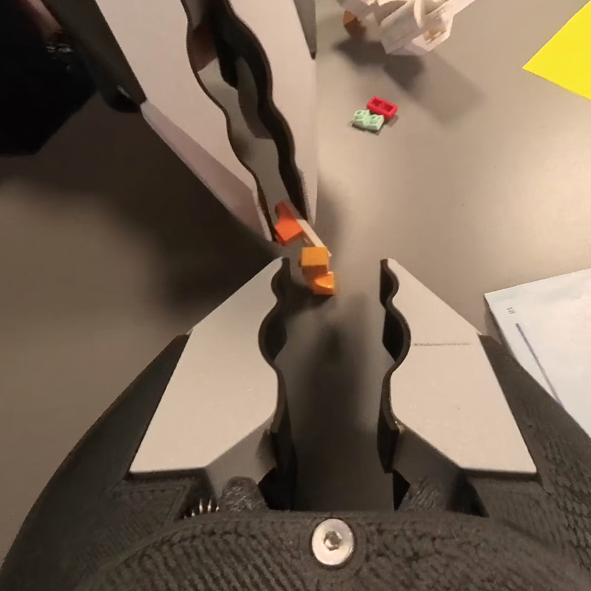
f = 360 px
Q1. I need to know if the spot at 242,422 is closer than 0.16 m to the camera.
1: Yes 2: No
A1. 1: Yes

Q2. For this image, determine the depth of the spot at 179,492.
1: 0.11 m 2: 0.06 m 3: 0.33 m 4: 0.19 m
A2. 2: 0.06 m

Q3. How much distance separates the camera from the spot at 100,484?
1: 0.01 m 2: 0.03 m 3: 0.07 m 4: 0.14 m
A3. 3: 0.07 m

